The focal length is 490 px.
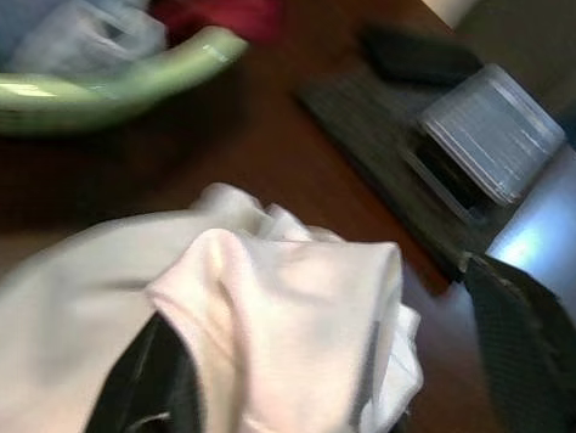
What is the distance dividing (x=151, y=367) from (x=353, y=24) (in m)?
0.416

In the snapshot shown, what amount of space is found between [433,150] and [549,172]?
16.9 centimetres

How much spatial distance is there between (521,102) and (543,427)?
0.408 m

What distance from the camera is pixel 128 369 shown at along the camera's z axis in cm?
8.4

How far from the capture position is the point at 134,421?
0.072 m

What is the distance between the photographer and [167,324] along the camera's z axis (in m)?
0.096

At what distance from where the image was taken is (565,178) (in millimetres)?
463

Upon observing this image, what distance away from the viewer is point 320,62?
15.54 inches

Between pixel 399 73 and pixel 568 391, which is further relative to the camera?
pixel 399 73

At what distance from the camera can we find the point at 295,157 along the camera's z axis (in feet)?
1.097

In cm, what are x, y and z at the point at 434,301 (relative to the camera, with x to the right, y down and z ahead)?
(9.2, 5.2, 30.4)

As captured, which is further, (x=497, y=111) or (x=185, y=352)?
(x=497, y=111)

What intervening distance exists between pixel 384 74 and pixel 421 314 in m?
0.218

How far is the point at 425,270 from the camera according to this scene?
316 mm

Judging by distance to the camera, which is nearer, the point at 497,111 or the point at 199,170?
the point at 199,170

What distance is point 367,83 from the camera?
40.3cm

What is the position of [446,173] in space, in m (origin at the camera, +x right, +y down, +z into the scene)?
(0.118, -0.032, 0.360)

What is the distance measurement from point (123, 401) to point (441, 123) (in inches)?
13.34

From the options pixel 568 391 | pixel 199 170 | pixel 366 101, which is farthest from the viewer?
pixel 366 101

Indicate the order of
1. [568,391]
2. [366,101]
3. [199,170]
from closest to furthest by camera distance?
[568,391]
[199,170]
[366,101]

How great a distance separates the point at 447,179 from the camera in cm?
36.0

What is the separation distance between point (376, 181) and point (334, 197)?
1.41 inches

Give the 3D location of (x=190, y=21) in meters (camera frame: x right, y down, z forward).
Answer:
(-0.052, -0.104, 0.262)
